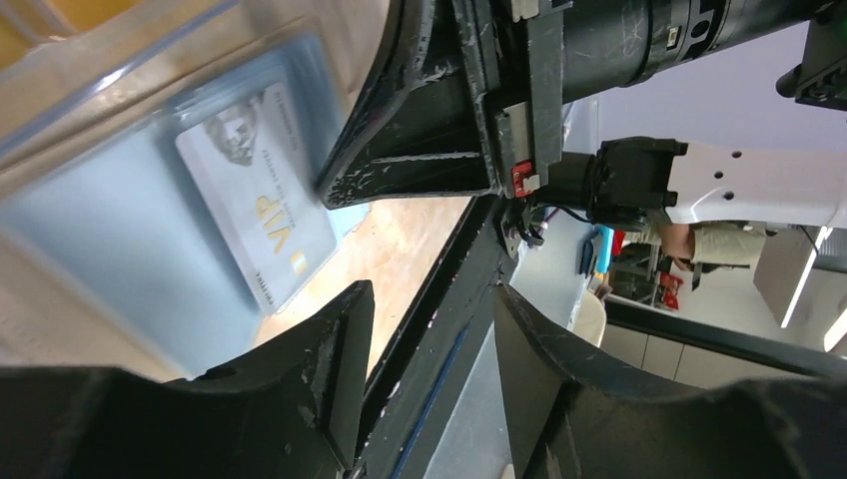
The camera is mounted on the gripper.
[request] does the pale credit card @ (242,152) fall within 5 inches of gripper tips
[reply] yes
